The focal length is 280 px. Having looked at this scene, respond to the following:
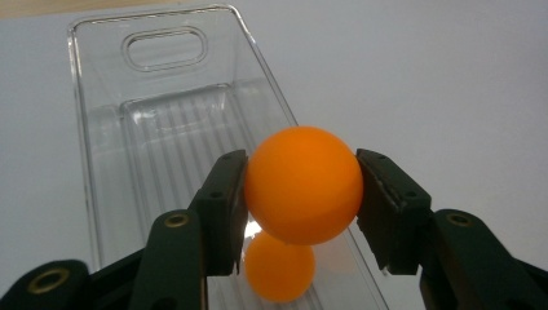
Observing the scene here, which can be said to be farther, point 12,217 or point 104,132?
point 104,132

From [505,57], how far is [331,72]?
8.94 inches

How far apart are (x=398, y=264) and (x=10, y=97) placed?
27.9cm

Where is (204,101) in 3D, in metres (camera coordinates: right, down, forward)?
(-0.058, -0.045, 0.235)

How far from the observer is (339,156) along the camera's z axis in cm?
8.3

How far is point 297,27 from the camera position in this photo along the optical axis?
0.971 ft

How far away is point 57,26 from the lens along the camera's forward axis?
0.25 meters

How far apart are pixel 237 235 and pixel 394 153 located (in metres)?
0.20

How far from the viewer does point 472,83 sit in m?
0.30

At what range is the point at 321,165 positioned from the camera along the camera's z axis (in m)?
0.08

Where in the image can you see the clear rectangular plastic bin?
(160, 105)

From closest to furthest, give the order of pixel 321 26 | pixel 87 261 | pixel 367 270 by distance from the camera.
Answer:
pixel 87 261
pixel 367 270
pixel 321 26

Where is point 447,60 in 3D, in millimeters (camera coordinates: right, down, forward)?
(193, -106, 310)

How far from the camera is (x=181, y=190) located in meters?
0.20

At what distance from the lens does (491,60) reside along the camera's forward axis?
0.32m

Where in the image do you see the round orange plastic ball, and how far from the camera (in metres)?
[304,185], 0.078 metres

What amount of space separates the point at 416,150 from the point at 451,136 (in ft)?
0.14

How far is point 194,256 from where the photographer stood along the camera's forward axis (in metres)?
0.06

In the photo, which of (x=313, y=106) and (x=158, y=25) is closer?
(x=158, y=25)
